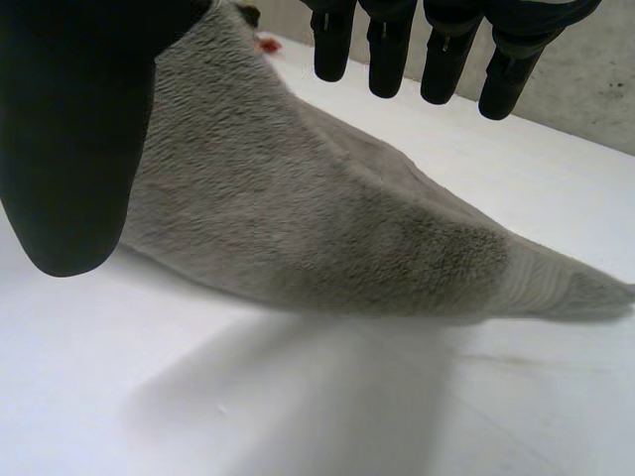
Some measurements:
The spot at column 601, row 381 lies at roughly 0.197 metres from the camera.
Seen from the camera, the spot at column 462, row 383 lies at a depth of 0.182 metres.
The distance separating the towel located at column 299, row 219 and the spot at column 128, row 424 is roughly 0.111 metres.
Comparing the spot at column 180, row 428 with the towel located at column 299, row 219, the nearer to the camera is the spot at column 180, row 428.
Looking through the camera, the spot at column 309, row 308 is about 0.198 metres away.
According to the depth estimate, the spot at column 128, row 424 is 0.144 metres from the camera.
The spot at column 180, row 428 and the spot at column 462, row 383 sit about 0.125 metres from each other.
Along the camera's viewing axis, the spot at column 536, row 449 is 0.163 metres out.
